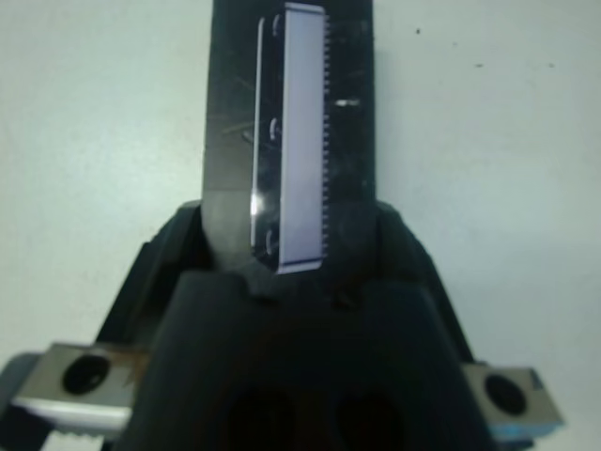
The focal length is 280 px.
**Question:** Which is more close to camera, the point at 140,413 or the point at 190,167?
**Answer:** The point at 140,413

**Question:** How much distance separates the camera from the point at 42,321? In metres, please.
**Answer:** Roughly 0.131 m

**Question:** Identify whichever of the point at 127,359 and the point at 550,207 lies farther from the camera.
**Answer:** The point at 550,207

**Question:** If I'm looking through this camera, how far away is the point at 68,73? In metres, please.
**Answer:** Roughly 0.138 m

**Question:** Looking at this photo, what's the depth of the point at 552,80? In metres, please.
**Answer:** Roughly 0.143 m

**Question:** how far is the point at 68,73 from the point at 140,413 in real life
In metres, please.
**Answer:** Roughly 0.169 m

